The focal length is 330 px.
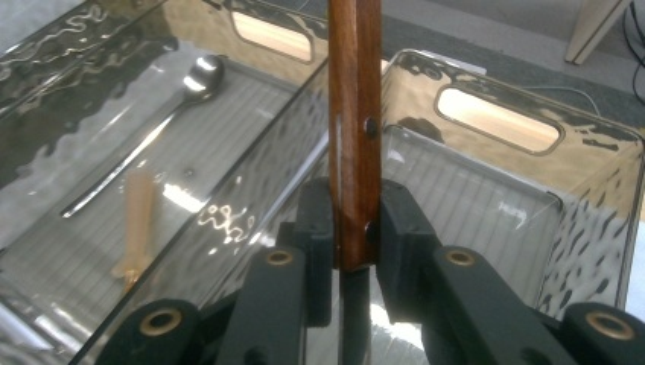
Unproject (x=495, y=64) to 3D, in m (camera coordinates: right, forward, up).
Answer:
(0.669, 1.261, 0.458)

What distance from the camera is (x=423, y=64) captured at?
0.228m

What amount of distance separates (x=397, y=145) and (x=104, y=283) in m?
0.239

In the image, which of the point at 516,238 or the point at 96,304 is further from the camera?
the point at 516,238

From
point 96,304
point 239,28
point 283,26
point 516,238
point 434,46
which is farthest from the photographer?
point 434,46

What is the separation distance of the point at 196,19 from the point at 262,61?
0.070 m

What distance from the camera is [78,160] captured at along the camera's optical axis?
265 mm

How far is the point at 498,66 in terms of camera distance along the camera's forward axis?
1258 millimetres

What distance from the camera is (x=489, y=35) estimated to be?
134.7cm

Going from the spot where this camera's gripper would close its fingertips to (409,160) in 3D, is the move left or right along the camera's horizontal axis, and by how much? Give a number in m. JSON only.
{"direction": "right", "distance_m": 0.063}

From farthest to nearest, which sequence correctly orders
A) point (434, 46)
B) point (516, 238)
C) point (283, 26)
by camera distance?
point (434, 46)
point (283, 26)
point (516, 238)

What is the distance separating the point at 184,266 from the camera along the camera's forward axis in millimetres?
174

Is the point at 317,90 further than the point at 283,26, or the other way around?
the point at 283,26

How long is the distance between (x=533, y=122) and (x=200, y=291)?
0.785ft

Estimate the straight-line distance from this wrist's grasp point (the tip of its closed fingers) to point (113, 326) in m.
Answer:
0.115

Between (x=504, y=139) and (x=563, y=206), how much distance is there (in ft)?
0.222

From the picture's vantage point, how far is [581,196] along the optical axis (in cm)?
22.5

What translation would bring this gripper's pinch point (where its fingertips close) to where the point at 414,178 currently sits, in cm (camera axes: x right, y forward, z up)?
(6.4, 14.8, 1.2)

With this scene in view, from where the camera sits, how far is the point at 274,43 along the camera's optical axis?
0.288 meters

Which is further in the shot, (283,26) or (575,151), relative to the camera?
(283,26)

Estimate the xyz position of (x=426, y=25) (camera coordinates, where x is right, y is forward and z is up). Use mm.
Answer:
(445, 1386, 670)

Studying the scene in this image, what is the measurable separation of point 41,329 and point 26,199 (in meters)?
0.101

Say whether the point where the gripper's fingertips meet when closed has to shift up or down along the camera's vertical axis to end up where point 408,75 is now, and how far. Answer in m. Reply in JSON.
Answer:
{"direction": "up", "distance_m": 0.088}

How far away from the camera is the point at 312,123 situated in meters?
0.248

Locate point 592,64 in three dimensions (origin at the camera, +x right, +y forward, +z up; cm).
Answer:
(103.5, 125.0, 45.5)

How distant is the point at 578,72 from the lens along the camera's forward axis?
4.039ft

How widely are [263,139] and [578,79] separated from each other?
1466 mm
